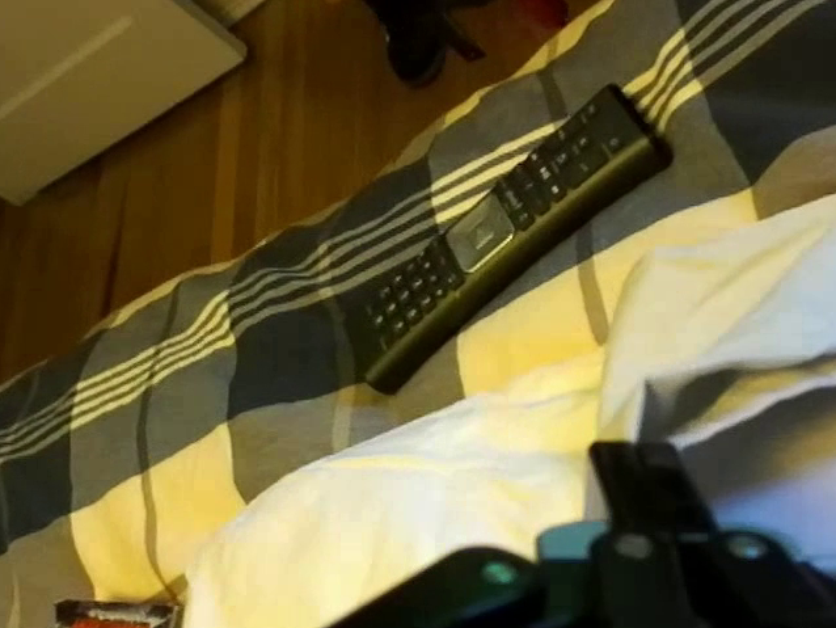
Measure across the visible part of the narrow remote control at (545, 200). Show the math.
Real span: about 17.1 cm
Opposite edges: (375, 342), (641, 121)
Span in the image = sqrt((641 - 375)^2 + (342 - 121)^2) = 346 px
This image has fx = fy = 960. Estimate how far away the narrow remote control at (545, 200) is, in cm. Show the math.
Distance = focal length * real span / span in the image = 960 * 17.1 / 346 = 47.4 cm
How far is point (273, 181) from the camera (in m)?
1.890
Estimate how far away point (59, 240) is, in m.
2.453
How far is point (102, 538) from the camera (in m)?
0.606
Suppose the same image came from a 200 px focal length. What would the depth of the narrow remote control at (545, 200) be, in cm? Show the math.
Distance = focal length * real span / span in the image = 200 * 17.1 / 346 = 9.9 cm
